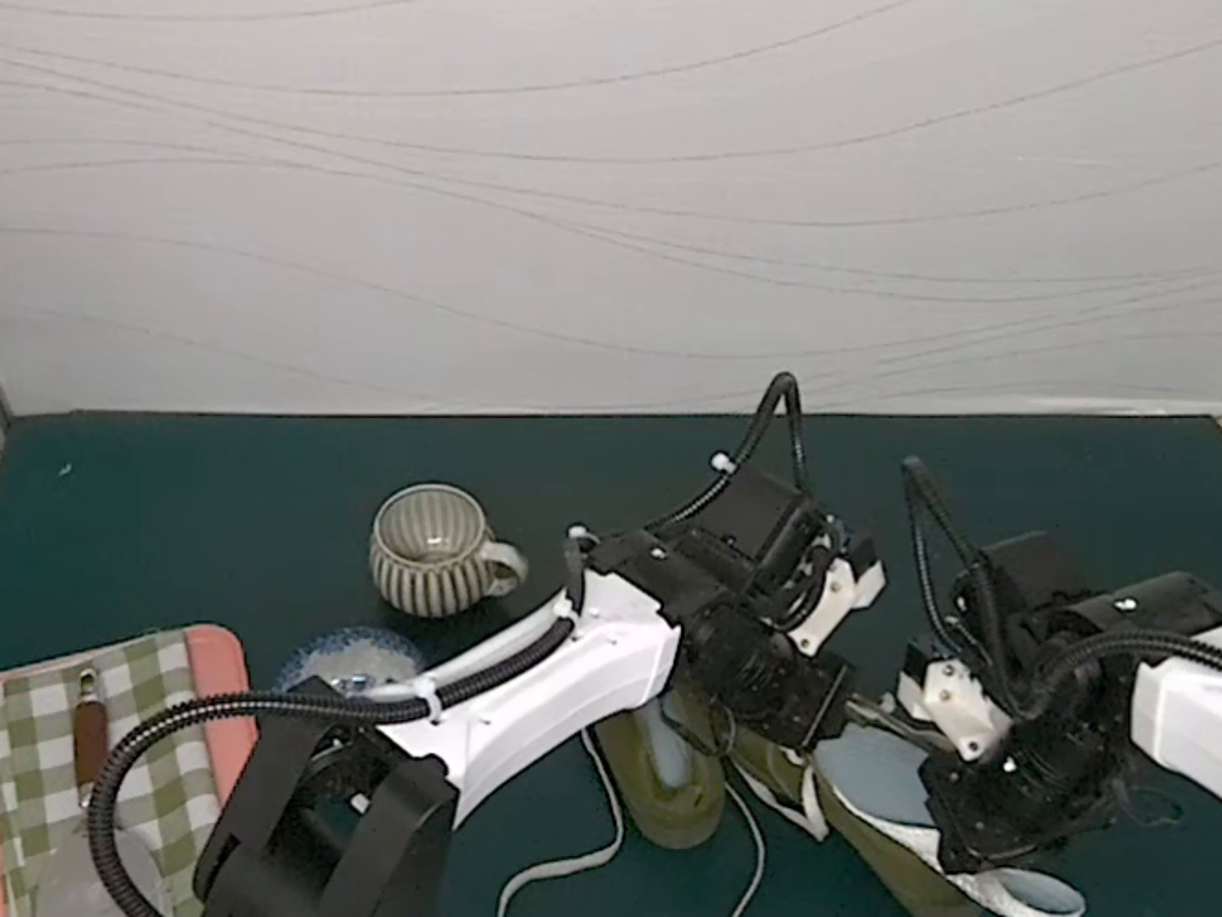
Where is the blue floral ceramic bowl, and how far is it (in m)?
(343, 656), 1.031 m
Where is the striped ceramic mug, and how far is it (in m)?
(433, 547), 1.142 m
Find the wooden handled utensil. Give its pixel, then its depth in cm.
(91, 733), 100.7 cm
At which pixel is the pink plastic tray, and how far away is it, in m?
(216, 661), 1.063 m
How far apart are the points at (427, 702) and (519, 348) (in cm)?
64.2
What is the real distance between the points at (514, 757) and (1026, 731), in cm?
29.0
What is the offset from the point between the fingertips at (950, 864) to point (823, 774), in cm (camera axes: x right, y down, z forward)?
-7.3, -4.9, 4.9
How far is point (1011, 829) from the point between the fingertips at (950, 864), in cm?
10.5
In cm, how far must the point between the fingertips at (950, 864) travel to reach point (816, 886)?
11.0
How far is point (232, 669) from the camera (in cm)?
105.8
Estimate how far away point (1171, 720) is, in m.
0.60
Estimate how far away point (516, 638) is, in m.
0.64
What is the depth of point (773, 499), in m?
0.78
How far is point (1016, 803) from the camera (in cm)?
74.8
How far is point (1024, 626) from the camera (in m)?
0.70
